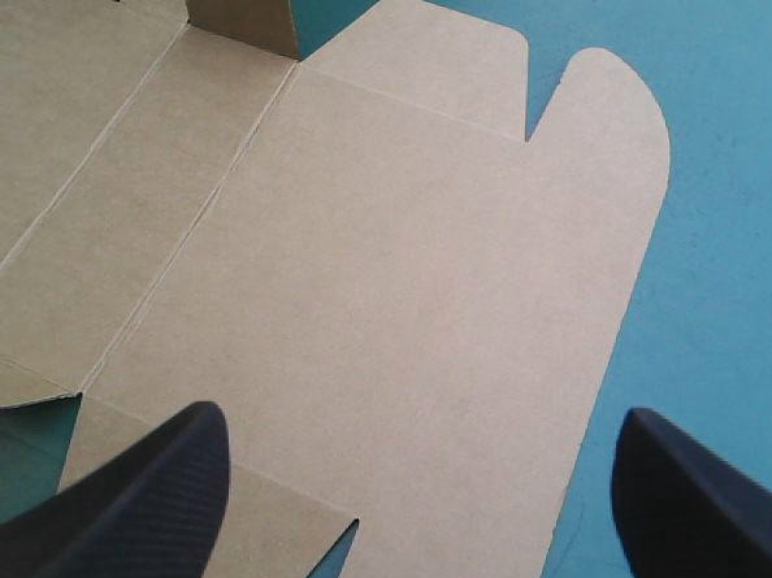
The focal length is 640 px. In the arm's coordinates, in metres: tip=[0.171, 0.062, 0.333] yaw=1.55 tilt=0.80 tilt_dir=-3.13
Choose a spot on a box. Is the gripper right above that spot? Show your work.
Box: at (378, 287)
Where the gripper would land: (424, 535)
Error right in the picture ≈ -0.031 m
Error up in the picture ≈ 0.145 m
Picture right, in the arm's axes = (cos(yaw), sin(yaw)) = (cos(1.55), sin(1.55)) = (0.021, 1.000)
Picture up, in the arm's axes = (-sin(yaw), cos(yaw)) = (-1.000, 0.021)
Move = error right × picture right + error up × picture up = -0.031 × (0.021, 1.000) + 0.145 × (-1.000, 0.021) = (-0.146, -0.028) m
Goal = tip + move = (0.171, 0.062) + (-0.146, -0.028) = (0.025, 0.034) m
Distance to move = √((-0.146)² + (-0.028)²) = 0.149 m
Lined up (within 0.02 m)? 0.149 ≥ 0.02, so no
